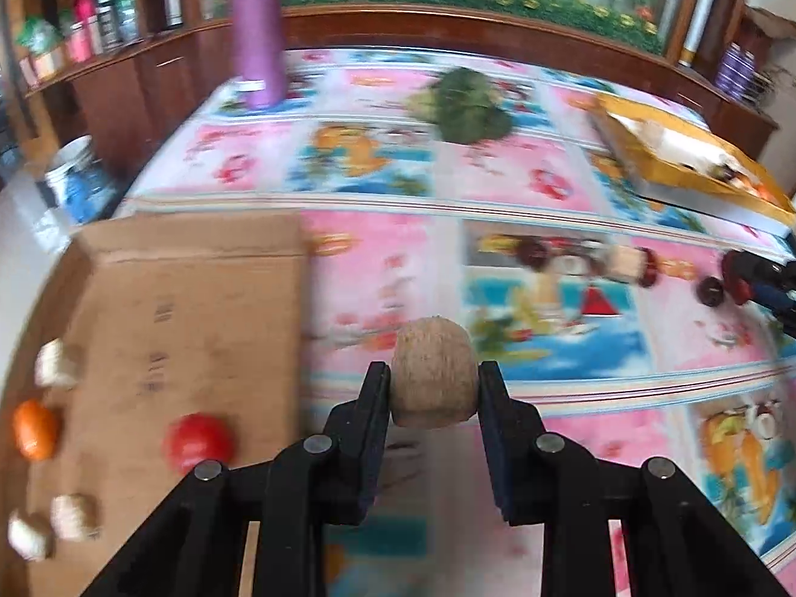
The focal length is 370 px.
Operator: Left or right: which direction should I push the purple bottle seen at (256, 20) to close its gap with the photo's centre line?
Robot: right
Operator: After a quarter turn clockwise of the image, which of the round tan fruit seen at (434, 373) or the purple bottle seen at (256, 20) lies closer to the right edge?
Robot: the purple bottle
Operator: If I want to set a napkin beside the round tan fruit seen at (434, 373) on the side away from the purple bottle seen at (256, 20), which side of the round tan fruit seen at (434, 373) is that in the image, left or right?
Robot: right
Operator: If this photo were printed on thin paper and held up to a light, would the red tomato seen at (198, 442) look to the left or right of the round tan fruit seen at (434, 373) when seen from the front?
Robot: left
